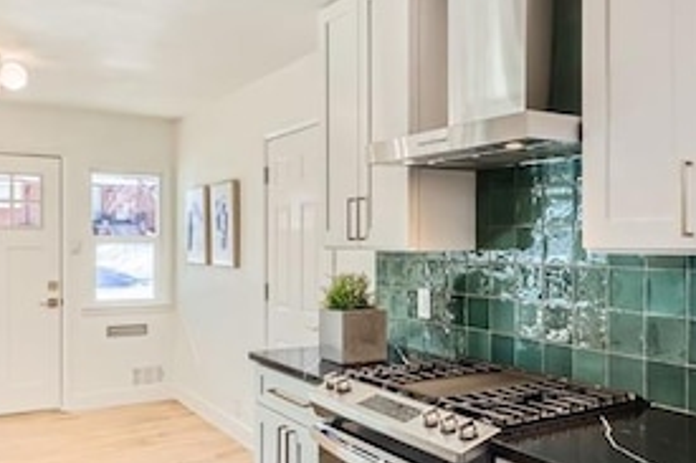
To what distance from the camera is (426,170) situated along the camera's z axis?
2.55 m

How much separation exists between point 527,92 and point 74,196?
454cm

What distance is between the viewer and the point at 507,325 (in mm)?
2521

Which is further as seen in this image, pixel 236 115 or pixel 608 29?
pixel 236 115

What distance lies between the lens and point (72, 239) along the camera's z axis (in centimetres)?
571

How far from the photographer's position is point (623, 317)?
6.84ft

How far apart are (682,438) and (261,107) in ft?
11.6

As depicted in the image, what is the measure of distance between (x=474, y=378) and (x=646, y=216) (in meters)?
0.88

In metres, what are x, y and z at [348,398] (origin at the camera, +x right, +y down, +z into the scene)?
(0.00, 0.52, 2.18)

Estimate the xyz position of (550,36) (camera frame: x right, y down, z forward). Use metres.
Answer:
(0.62, -0.60, 2.17)

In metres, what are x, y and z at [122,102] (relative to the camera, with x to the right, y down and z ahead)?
(-1.69, -0.97, 5.36)

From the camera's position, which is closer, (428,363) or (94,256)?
(428,363)

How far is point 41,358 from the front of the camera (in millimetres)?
5632

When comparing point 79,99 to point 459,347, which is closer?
point 459,347

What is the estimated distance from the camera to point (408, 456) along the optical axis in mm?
1894

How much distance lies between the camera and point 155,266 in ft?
20.0

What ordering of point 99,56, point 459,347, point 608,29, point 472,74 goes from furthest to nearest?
point 99,56, point 459,347, point 472,74, point 608,29

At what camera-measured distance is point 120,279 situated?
235 inches

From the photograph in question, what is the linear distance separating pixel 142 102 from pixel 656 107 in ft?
14.3

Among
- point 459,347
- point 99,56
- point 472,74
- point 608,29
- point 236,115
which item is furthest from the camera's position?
point 236,115

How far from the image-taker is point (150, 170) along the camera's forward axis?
19.8 ft

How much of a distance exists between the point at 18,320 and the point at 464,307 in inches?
163

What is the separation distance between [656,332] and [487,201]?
85 cm
